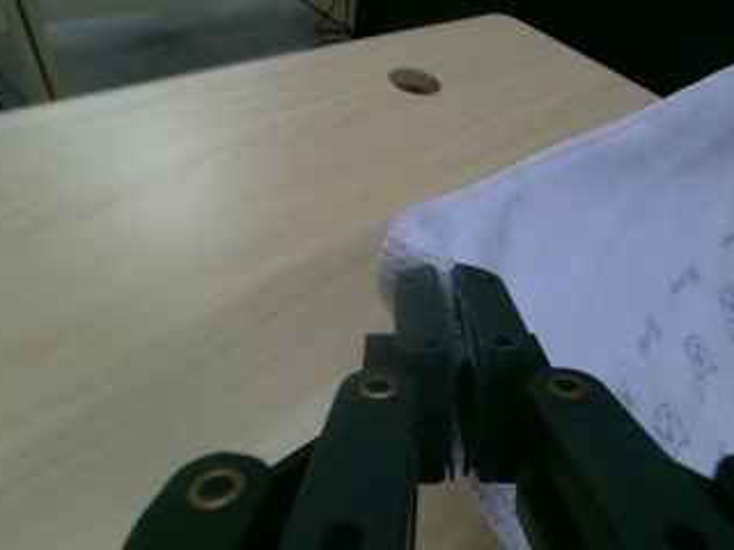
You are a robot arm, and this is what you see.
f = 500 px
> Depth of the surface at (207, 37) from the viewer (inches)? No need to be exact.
72 inches
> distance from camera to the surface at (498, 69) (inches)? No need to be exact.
20 inches
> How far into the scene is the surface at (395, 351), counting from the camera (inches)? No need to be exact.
3 inches
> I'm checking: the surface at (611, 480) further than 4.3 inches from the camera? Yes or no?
no
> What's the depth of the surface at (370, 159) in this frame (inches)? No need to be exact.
14 inches
